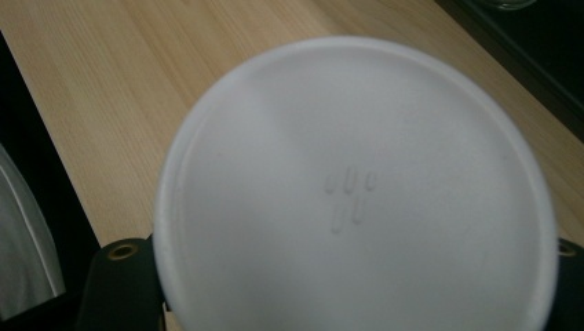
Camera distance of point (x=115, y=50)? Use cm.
Depth: 25.0 centimetres.
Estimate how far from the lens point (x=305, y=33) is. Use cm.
Roughly 26.2 centimetres from the viewpoint.
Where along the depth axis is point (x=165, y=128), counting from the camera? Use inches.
It's roughly 9.0 inches from the lens.
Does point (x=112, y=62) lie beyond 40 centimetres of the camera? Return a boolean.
false
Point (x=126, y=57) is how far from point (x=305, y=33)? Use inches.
Roughly 6.0 inches.
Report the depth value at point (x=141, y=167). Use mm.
218 millimetres from the camera.
